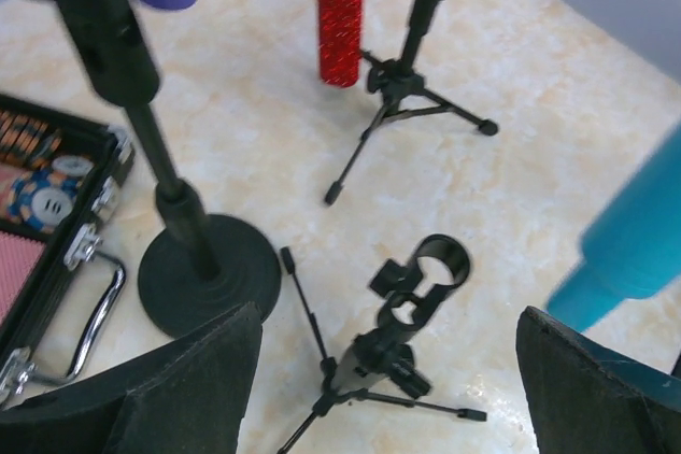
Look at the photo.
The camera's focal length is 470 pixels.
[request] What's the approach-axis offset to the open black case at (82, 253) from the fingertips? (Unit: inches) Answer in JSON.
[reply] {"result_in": 5.4}
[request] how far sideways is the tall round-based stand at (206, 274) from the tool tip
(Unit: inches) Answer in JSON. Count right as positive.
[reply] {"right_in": -5.3}
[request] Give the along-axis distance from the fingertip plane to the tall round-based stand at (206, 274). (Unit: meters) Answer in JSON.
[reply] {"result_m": 0.133}
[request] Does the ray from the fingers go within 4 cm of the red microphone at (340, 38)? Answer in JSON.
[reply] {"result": false}
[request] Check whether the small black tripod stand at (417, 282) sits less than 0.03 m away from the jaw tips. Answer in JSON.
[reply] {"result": false}
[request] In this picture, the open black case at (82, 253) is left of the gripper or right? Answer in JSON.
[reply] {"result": "left"}
